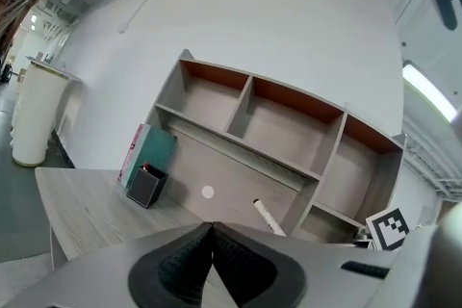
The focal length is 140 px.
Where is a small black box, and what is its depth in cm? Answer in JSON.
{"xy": [146, 187], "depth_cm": 43.9}
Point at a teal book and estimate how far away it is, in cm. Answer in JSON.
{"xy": [155, 144], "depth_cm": 53.0}
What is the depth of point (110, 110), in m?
0.82
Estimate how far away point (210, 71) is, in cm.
51.5
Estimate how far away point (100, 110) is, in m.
0.86
